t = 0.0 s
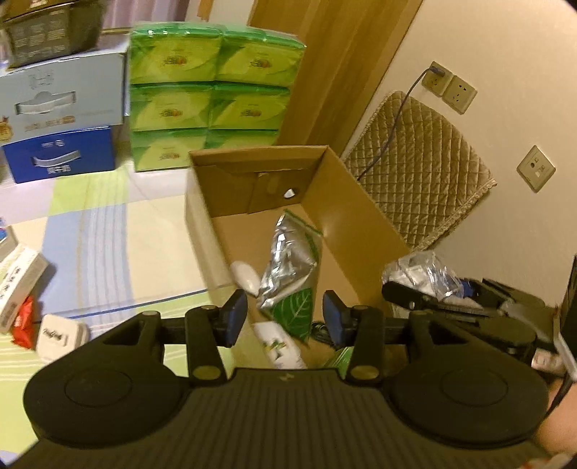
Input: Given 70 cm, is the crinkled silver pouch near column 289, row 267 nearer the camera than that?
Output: yes
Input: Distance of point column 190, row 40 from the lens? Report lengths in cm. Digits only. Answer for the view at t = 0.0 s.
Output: 28.1
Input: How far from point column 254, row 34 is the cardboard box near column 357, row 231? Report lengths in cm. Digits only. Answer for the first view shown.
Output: 32.9
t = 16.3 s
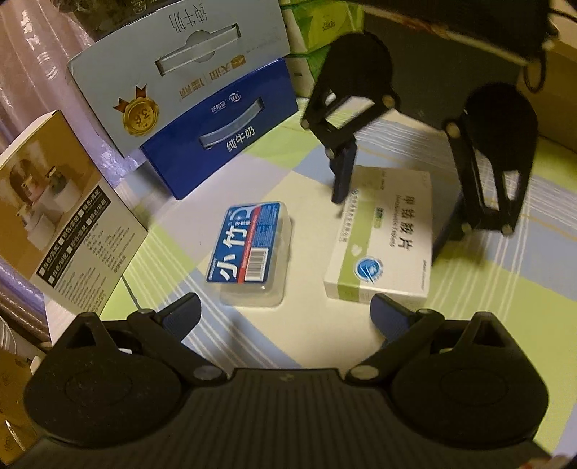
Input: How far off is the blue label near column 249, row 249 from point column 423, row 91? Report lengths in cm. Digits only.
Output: 15.4
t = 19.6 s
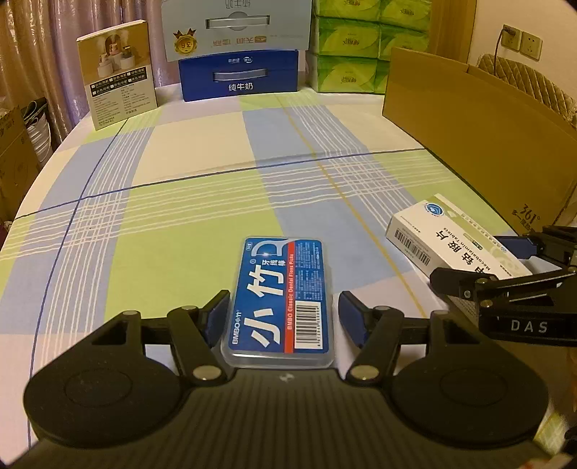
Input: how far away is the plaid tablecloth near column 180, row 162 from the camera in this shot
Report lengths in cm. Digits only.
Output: 29.3
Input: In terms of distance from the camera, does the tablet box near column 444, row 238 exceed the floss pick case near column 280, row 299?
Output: yes
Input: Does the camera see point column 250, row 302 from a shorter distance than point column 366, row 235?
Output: yes
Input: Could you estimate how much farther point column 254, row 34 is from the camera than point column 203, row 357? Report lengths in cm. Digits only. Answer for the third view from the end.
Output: 24.7
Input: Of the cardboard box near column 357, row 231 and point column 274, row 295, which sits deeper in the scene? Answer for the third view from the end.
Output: cardboard box near column 357, row 231
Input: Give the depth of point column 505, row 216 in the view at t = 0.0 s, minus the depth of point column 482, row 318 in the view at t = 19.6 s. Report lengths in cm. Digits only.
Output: 43.1
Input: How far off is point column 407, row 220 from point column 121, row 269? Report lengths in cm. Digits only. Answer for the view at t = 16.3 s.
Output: 28.2
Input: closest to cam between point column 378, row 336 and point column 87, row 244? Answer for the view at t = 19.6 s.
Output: point column 378, row 336
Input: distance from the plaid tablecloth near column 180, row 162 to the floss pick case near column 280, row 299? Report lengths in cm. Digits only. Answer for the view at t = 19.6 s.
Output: 23.3
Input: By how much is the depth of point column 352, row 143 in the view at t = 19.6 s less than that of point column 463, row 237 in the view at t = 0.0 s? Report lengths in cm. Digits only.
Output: 31.9
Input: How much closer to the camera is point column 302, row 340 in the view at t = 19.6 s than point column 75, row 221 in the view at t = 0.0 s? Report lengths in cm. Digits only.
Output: 20.0
